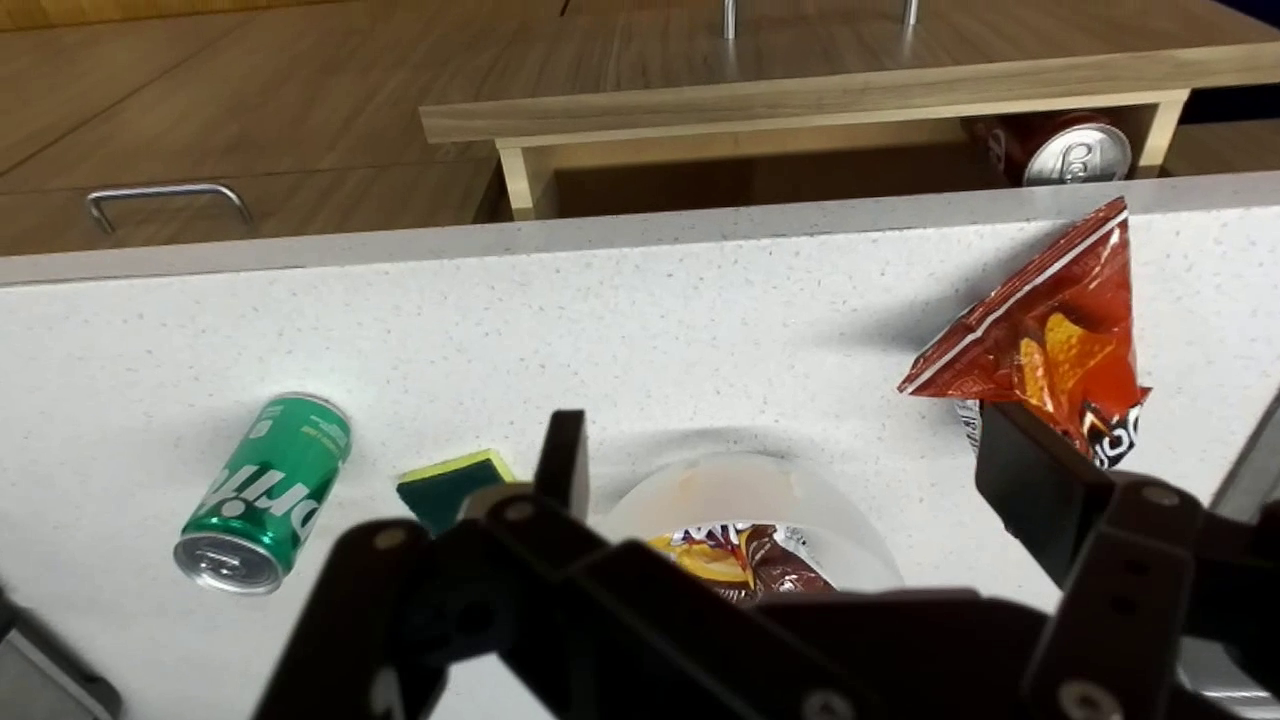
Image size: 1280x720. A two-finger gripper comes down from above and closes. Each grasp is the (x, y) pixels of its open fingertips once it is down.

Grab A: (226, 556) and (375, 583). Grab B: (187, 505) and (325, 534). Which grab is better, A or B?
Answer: B

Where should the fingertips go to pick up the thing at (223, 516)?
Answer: [[182, 490], [326, 544]]

